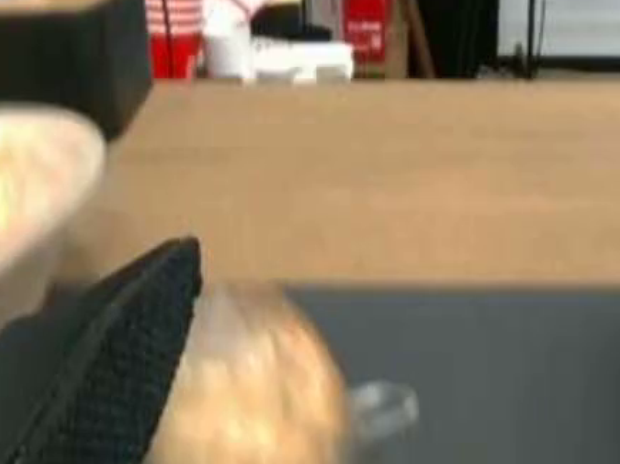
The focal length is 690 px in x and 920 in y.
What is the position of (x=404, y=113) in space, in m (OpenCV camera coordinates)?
(0.075, -0.070, 0.537)

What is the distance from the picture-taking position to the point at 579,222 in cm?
40.4

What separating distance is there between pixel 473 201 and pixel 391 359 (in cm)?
13.5

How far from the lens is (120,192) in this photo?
0.479m

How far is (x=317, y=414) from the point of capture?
26.0 cm

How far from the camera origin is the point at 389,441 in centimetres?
29.4

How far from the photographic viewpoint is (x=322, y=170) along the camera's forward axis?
18.94 inches

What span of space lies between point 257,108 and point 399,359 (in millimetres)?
272

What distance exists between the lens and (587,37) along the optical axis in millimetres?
2472

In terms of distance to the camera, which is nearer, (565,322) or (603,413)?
(603,413)

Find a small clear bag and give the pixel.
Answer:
(250, 424)

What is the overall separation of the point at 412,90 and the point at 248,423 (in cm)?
36.3

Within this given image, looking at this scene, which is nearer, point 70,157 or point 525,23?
point 70,157

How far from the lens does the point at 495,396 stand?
306mm

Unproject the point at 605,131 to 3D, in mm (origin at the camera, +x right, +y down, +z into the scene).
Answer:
(219, -56, 486)

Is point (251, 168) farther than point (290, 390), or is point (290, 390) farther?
point (251, 168)

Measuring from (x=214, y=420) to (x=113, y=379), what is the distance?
0.516 feet

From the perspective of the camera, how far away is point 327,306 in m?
0.365
